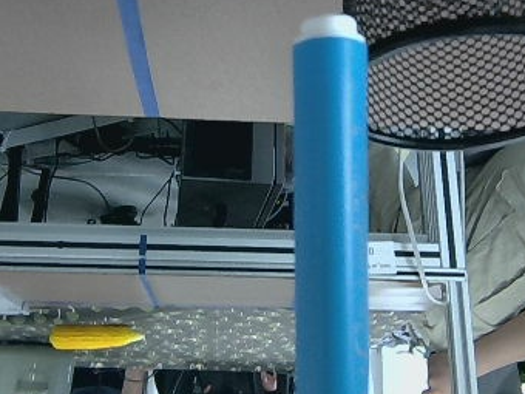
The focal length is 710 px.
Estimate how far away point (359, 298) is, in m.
0.138
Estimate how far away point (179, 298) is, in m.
1.219
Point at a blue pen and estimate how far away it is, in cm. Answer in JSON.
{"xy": [332, 257], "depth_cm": 13.7}
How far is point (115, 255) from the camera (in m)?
1.063
